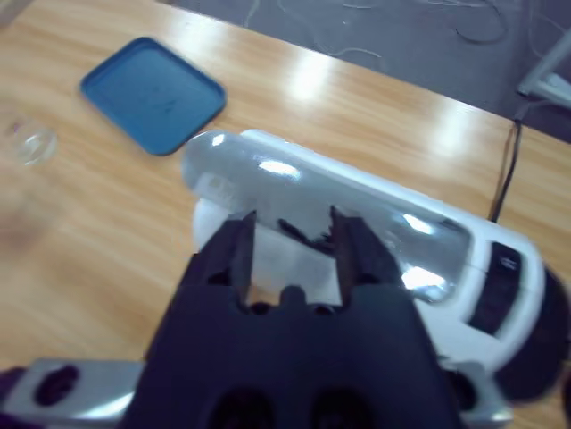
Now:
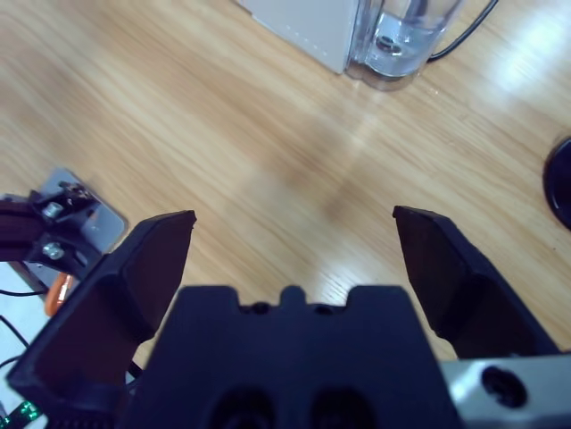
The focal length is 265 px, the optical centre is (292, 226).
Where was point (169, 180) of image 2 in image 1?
out of view
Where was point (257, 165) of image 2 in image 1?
out of view
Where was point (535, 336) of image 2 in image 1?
on the gripper
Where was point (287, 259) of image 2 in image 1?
out of view
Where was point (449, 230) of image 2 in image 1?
on the gripper
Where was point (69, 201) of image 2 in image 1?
out of view
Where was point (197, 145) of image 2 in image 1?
out of view
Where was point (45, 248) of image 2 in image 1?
out of view
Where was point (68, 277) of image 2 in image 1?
out of view
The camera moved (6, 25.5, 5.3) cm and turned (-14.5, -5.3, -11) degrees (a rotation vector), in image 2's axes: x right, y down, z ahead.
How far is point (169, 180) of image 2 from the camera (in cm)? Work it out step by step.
Same point in image 1: out of view, so can't triangulate
Estimated depth ≈ 29.5 cm
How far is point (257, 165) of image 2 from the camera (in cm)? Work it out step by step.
Same point in image 1: out of view, so can't triangulate
Estimated depth ≈ 29.0 cm
